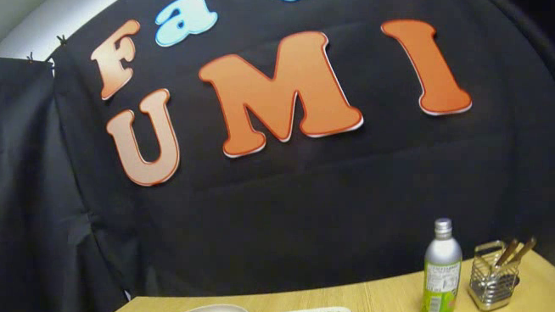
| camera-nearest of pixel (322, 154) and pixel (160, 259) | pixel (322, 154) |
| viewer distance to pixel (241, 217) (cm) | 76.1 |
| which farther pixel (339, 177) vs pixel (193, 155) | pixel (193, 155) |
| viewer distance to pixel (412, 231) (cm) | 61.6 |
| pixel (269, 140) z-depth (cm) | 73.2 |
| pixel (193, 155) to pixel (322, 154) straight line (cm) | 37.9 |
